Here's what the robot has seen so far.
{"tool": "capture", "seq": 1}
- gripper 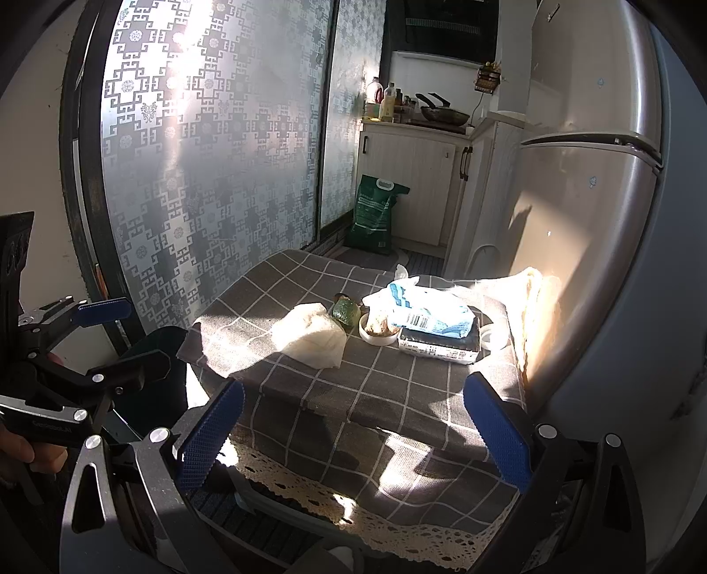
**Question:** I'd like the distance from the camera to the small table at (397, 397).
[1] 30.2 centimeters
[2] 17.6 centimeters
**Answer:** [2] 17.6 centimeters

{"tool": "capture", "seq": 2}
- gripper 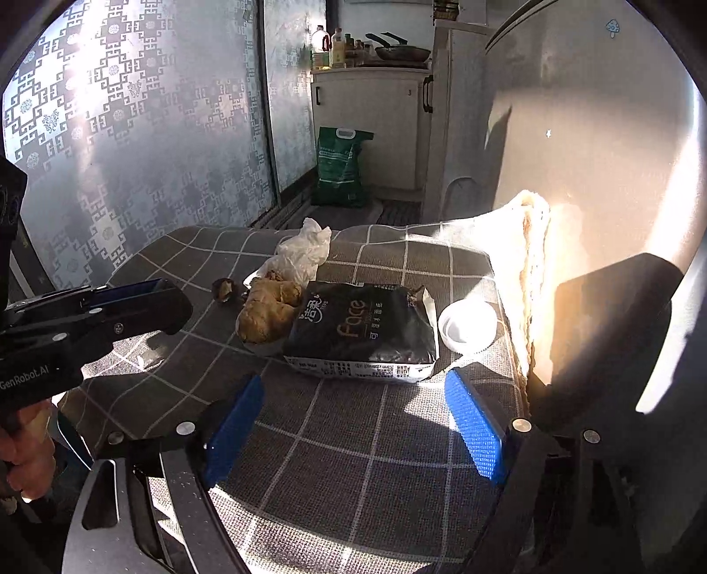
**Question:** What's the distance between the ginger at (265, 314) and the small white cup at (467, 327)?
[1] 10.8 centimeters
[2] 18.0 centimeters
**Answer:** [1] 10.8 centimeters

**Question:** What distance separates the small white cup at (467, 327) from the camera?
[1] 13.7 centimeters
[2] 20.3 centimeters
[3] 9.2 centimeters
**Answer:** [1] 13.7 centimeters

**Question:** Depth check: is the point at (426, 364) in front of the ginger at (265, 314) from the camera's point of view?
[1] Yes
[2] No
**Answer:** [1] Yes

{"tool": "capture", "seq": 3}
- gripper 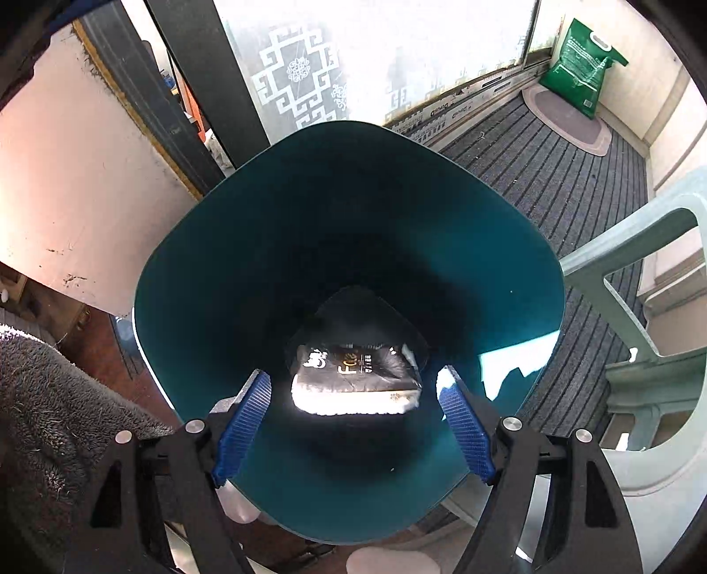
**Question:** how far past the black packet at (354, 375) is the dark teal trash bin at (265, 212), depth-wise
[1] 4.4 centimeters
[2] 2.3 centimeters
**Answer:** [1] 4.4 centimeters

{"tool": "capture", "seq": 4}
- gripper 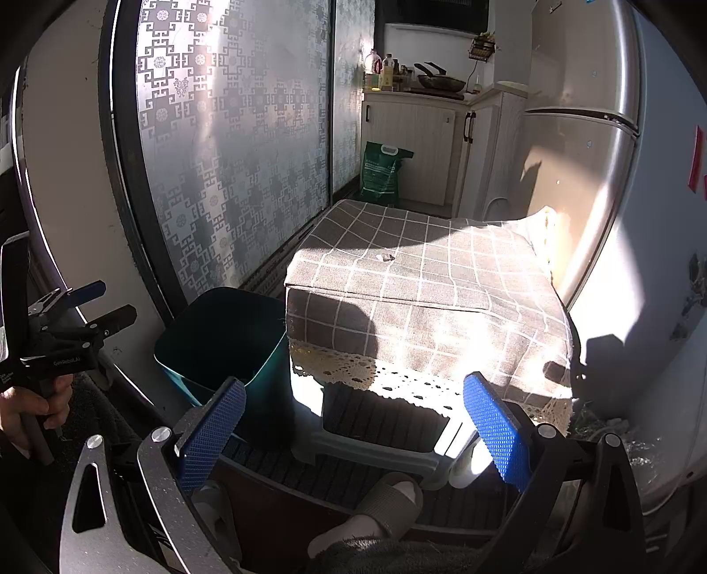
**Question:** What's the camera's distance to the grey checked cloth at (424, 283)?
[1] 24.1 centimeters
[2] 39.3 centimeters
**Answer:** [1] 24.1 centimeters

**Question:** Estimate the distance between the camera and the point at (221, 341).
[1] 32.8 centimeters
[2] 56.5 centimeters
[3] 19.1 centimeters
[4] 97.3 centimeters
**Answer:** [2] 56.5 centimeters

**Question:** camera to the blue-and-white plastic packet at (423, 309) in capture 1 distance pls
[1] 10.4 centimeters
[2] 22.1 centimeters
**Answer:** [2] 22.1 centimeters

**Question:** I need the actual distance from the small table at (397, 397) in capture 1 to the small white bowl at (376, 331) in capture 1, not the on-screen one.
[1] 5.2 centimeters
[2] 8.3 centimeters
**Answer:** [2] 8.3 centimeters

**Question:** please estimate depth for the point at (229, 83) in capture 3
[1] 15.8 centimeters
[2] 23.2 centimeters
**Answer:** [1] 15.8 centimeters

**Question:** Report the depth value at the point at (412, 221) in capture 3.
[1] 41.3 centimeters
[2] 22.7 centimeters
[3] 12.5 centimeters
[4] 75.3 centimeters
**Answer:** [2] 22.7 centimeters

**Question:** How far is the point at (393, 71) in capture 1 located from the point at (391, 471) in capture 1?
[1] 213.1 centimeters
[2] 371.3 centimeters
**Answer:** [1] 213.1 centimeters

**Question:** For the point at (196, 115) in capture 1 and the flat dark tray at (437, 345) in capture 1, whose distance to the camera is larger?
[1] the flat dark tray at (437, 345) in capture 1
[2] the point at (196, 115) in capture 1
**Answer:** [2] the point at (196, 115) in capture 1

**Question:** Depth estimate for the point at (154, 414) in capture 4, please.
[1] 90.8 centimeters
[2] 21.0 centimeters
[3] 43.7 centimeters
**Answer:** [3] 43.7 centimeters

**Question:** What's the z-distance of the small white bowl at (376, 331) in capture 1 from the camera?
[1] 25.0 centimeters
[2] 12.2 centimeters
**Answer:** [1] 25.0 centimeters

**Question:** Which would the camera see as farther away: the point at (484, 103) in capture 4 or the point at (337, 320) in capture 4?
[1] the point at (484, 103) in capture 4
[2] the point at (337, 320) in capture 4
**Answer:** [1] the point at (484, 103) in capture 4

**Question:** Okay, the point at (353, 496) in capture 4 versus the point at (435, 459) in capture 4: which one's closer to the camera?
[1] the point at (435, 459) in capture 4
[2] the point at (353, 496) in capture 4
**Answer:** [1] the point at (435, 459) in capture 4

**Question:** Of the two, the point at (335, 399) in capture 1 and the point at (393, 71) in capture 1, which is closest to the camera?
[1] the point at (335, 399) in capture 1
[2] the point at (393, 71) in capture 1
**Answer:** [1] the point at (335, 399) in capture 1

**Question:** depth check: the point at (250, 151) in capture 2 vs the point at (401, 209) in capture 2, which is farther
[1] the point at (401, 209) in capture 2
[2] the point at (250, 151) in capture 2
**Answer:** [1] the point at (401, 209) in capture 2

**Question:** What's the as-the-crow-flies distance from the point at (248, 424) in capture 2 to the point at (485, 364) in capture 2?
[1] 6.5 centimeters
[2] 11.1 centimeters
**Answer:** [2] 11.1 centimeters

